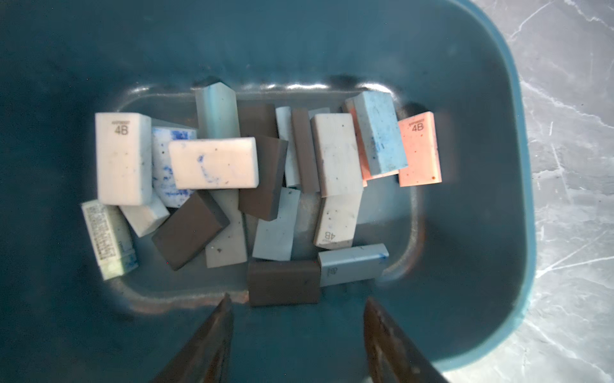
Q: Do we move right or left to line up with the shallow teal plastic storage box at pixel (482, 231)?
(a) right
(b) left
A: (a) right
Q: Within 1 centimeter, is the end effector aimed at the dark brown rectangular eraser?
(a) No
(b) Yes
A: (a) No
Q: Would a 7 centimeters advance of the TCP along its approach vector fall short of the shallow teal plastic storage box?
(a) No
(b) Yes
A: (a) No
